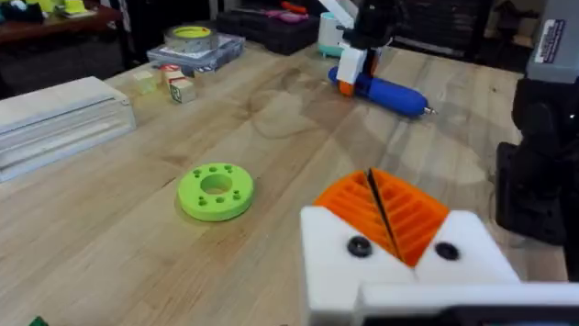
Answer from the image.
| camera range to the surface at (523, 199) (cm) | 42 |
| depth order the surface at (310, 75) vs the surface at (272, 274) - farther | surface at (310, 75) |
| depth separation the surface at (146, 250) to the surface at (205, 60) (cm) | 33 |
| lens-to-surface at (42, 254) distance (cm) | 33 |
